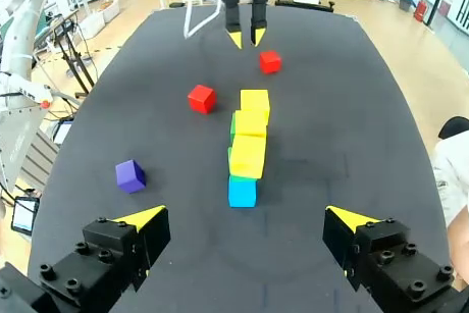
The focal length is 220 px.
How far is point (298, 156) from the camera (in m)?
0.29
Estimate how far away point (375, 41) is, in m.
2.03
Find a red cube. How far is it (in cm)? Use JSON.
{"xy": [203, 96], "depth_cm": 31.6}
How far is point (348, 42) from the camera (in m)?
0.49
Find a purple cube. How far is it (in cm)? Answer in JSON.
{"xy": [131, 179], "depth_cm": 23.2}
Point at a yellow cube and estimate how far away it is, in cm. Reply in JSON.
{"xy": [249, 149], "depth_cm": 19.7}
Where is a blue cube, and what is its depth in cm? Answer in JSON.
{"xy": [242, 190], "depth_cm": 23.4}
